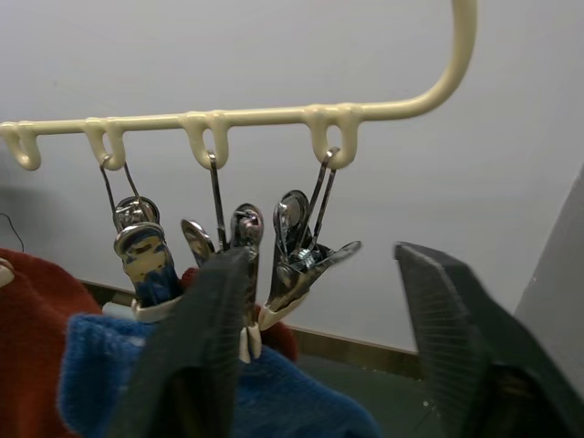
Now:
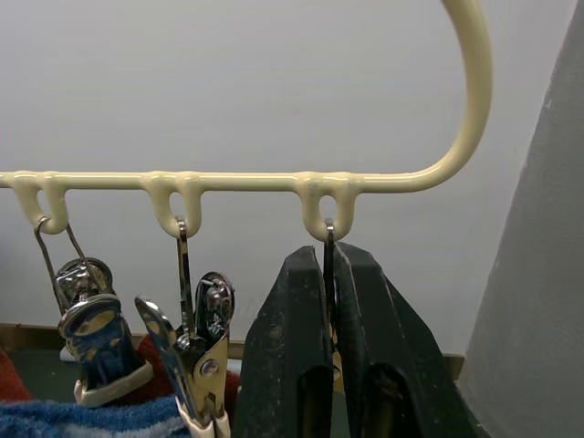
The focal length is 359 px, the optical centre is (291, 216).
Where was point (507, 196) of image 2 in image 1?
[555, 207]
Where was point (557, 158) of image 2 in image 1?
out of view
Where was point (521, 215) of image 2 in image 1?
[568, 229]
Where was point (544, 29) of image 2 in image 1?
out of view
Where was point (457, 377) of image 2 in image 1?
hidden
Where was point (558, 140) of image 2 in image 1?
out of view
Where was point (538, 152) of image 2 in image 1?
out of view
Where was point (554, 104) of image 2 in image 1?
out of view
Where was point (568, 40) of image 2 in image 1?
out of view
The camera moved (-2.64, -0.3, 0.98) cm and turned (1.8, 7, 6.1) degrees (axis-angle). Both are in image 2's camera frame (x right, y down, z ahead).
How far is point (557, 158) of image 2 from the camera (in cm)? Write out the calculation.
In image 1: out of view, so can't triangulate
Depth ~ 63.0 cm
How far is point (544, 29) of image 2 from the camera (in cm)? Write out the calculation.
In image 1: out of view, so can't triangulate
Depth ~ 60.7 cm
